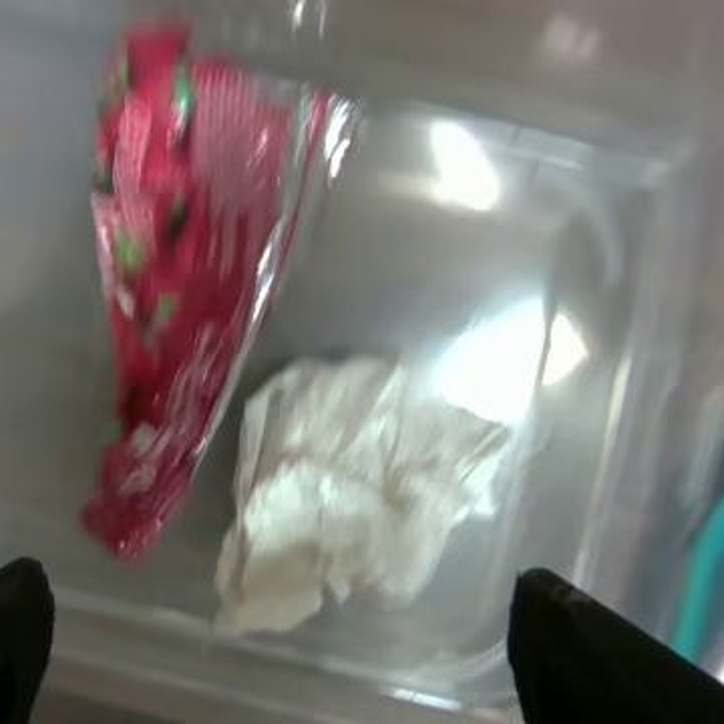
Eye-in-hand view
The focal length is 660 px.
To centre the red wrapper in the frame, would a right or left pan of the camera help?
Left
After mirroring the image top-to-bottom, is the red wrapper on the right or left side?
Left
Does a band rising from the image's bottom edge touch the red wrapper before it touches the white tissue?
No
